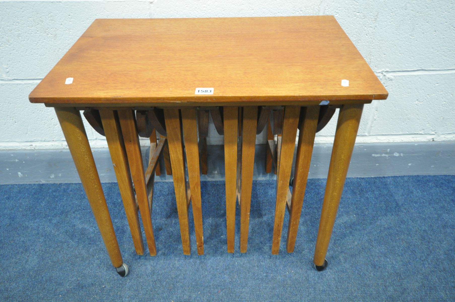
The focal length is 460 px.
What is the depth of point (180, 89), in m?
0.759
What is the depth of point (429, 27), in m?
1.121
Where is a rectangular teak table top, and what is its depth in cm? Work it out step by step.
Position in the image: (212, 65)
Endpoints: (51, 70), (365, 62)
Size in pixels = √((365 − 51)² + (70 − 62)²) = 314 px
Real size ≈ 57.0 cm
Depth = focal length × real size / size in pixels = 460 × 57.0 / 314 = 83.5 cm
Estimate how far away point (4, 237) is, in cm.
117.6
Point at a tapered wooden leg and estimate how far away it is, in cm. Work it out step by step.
Position in the image: (337, 175)
Endpoints: (317, 265), (352, 105)
Size in pixels = √((352 − 317)² + (265 − 105)²) = 164 px
Real size ≈ 31.7 cm
Depth = focal length × real size / size in pixels = 460 × 31.7 / 164 = 88.9 cm
